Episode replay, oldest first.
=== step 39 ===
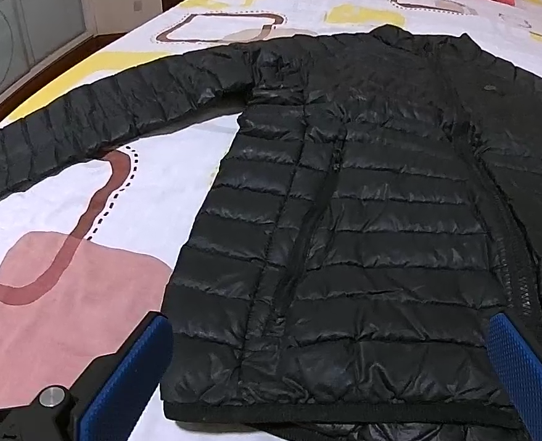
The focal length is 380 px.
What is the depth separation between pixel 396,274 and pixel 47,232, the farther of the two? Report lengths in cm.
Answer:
7 centimetres
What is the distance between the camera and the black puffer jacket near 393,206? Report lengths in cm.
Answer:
30 centimetres
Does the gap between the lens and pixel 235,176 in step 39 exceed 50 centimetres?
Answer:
no
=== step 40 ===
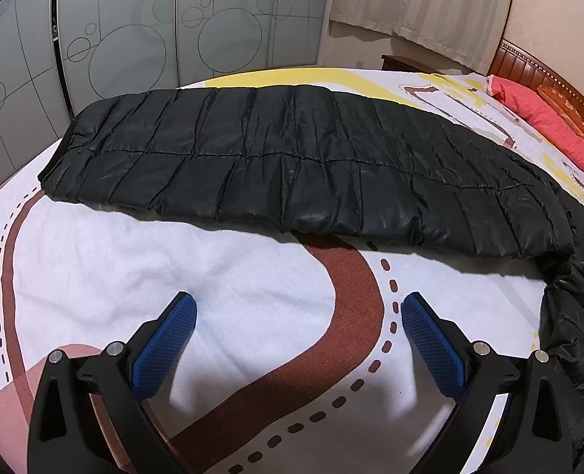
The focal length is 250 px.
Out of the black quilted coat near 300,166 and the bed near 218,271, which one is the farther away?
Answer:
the black quilted coat
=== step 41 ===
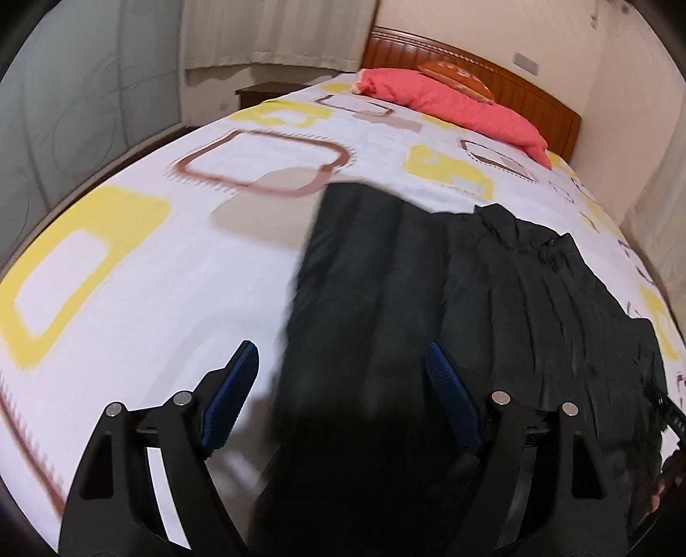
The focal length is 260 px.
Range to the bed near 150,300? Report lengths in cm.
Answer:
16 centimetres
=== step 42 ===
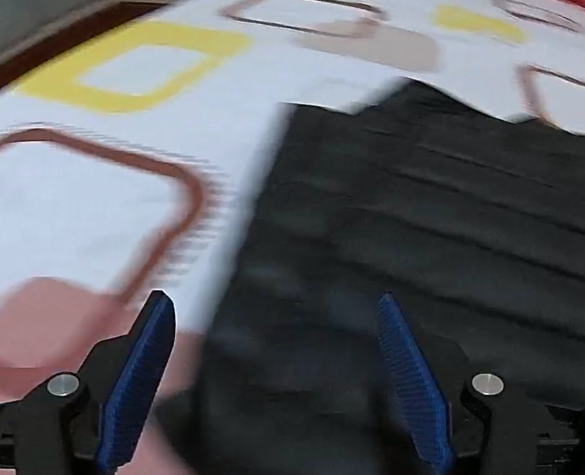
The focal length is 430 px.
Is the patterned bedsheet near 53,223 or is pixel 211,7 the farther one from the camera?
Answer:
pixel 211,7
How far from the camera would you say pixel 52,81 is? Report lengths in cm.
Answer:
41 centimetres
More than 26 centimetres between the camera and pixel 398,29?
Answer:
yes
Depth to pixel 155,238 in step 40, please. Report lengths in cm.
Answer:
12 centimetres
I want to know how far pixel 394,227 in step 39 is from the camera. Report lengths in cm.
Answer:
29 centimetres
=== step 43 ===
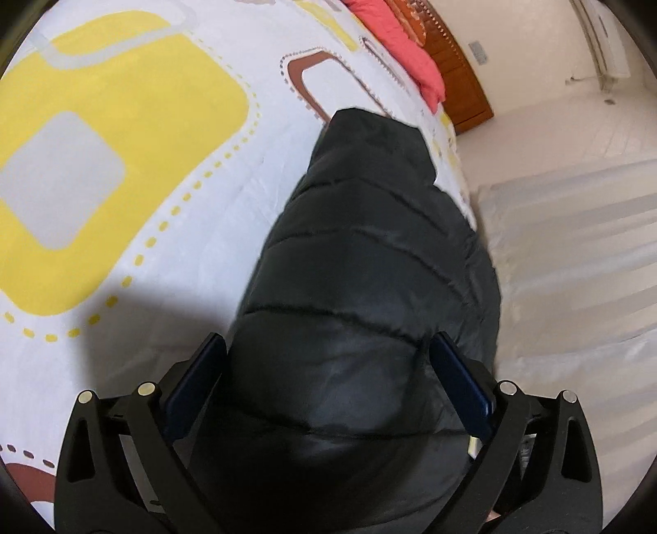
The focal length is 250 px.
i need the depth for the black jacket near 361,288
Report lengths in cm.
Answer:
11 centimetres
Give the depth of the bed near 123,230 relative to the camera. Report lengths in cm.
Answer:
10 centimetres
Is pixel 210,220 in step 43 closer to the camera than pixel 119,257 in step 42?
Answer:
yes
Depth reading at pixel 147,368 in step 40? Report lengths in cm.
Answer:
6 centimetres
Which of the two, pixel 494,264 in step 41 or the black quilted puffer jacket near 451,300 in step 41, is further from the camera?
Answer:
pixel 494,264 in step 41
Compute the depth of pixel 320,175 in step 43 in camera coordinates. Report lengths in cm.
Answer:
15 centimetres
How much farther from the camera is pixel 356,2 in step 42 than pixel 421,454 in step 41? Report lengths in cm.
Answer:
58 centimetres
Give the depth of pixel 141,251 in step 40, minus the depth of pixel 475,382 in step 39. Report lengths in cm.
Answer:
-7 centimetres
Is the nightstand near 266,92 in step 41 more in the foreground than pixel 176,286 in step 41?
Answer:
no
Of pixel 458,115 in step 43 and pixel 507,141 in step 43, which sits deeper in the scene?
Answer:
pixel 458,115 in step 43
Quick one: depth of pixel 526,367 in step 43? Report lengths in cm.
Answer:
51 centimetres
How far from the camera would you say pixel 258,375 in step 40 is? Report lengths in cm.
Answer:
9 centimetres
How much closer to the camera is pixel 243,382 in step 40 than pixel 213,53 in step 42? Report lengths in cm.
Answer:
40 centimetres
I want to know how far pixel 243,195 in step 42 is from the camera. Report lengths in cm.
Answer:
31 centimetres
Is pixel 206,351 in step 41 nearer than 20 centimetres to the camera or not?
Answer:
yes
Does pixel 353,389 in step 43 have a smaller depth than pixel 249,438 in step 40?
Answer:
no
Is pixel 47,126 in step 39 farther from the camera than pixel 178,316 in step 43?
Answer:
yes
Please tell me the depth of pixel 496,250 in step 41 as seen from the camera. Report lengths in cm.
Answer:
24 centimetres
